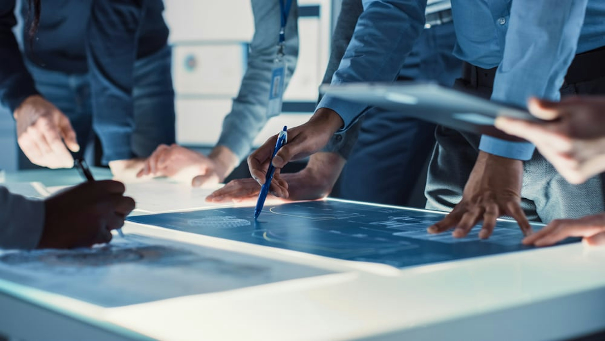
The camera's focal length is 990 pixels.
<question>the depth at the dark trousers near <399, 133>?
a. 4.2 feet
b. 6.6 feet</question>
<answer>b</answer>
<question>The blue ballpoint pen near <270, 173> and the silver tablet: which is the larger item?
a. the silver tablet
b. the blue ballpoint pen</question>
<answer>a</answer>
<question>The id badge — real length?</question>
<answer>0.4 feet</answer>
<question>The blue blueprint near <342, 230> — real length?
a. 1.9 feet
b. 1.1 feet
c. 5.3 feet
d. 3.2 feet</question>
<answer>a</answer>
